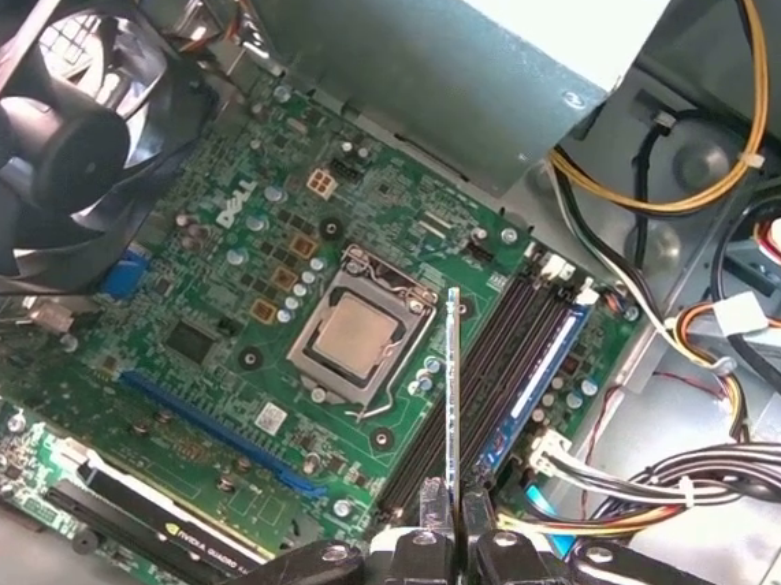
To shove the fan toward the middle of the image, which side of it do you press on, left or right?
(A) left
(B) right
(A)
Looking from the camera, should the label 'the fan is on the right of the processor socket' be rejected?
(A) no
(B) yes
(B)
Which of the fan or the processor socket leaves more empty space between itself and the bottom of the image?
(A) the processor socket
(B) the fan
(B)
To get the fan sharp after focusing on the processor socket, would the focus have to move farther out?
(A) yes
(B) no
(B)
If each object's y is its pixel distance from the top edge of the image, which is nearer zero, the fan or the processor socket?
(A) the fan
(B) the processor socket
(A)
